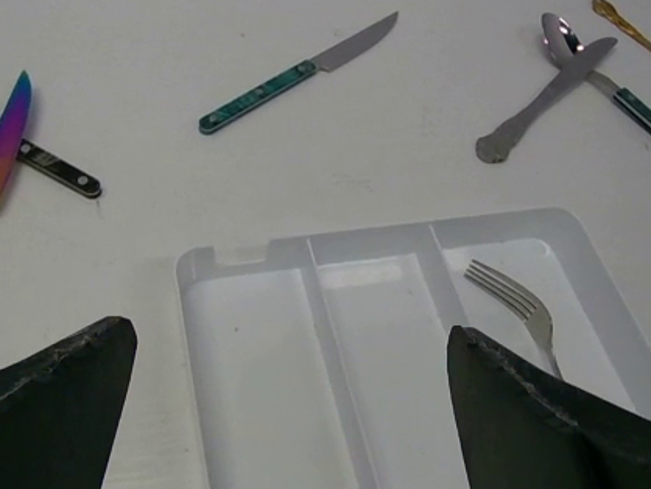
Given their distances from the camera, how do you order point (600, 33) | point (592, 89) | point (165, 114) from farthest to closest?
1. point (600, 33)
2. point (592, 89)
3. point (165, 114)

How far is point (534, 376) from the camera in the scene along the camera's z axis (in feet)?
0.351

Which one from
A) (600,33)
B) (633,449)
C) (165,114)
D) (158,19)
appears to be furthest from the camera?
(600,33)

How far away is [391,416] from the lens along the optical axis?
0.340 meters

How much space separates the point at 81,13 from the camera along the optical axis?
49.8 cm

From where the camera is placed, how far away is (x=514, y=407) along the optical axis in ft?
0.327

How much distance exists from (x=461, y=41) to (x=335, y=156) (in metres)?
0.198

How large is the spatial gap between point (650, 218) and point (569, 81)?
5.85 inches

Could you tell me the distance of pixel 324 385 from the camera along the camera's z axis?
34.5 centimetres

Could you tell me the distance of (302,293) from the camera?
37.7 cm

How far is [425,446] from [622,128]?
34.5 cm

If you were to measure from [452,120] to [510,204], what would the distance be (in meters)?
0.088

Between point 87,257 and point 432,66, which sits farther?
point 432,66

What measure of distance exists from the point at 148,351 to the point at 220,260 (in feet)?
0.224

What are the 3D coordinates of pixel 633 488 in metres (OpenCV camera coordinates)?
(0.032, 0.026, 0.064)

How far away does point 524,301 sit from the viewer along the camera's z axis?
40.1 centimetres

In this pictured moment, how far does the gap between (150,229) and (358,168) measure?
0.509ft

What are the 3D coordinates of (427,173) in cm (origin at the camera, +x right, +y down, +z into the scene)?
(7.5, -5.2, 45.7)

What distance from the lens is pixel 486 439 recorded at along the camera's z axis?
0.379ft

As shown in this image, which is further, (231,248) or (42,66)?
(42,66)

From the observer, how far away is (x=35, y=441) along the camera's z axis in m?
0.097

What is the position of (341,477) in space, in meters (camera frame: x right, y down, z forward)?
(0.009, 0.122, 0.317)

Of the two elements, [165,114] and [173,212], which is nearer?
[173,212]
